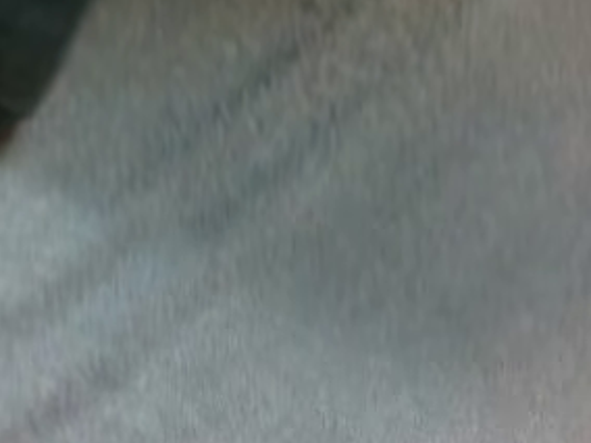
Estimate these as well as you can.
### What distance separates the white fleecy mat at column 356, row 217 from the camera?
I'd say 43 centimeters.

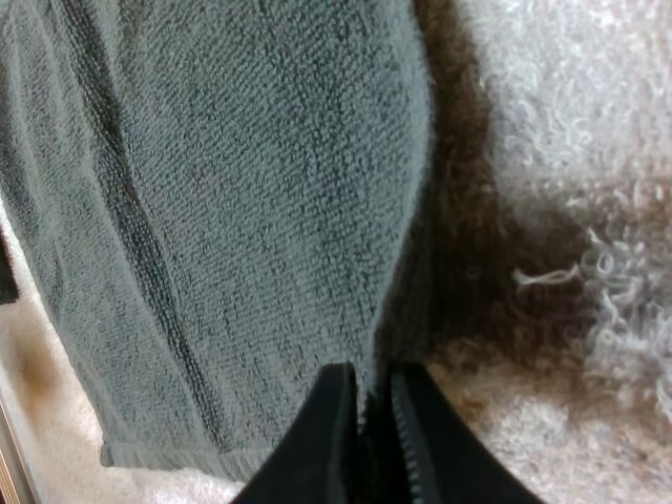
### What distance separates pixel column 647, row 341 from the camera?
I'd say 12 centimeters.

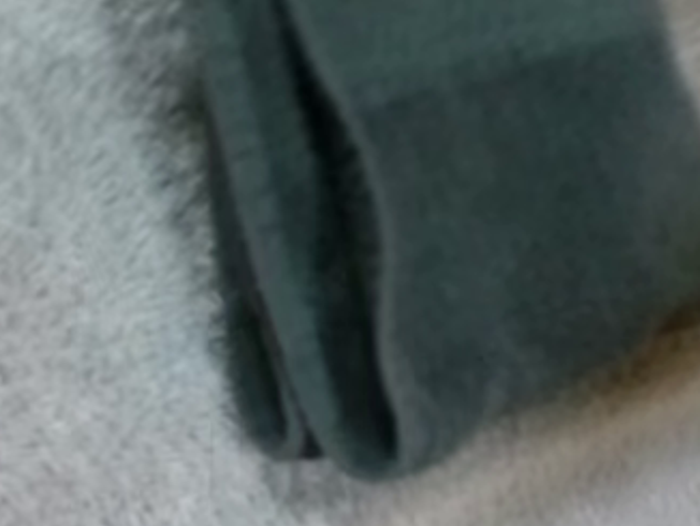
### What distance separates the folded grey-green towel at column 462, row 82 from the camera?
I'd say 29 centimeters.

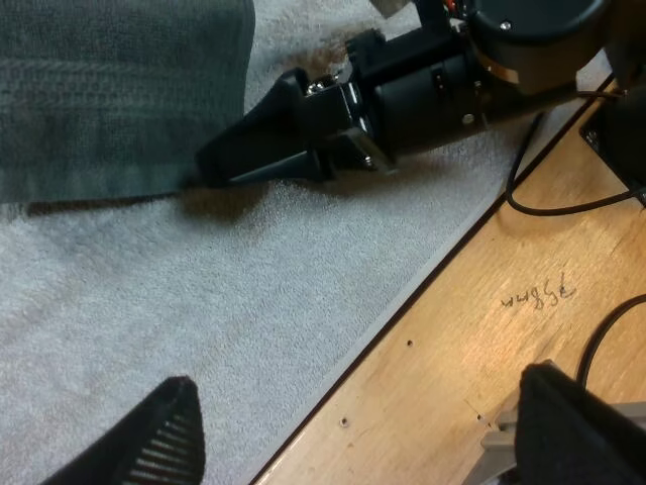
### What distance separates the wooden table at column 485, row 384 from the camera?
I'd say 41 centimeters.

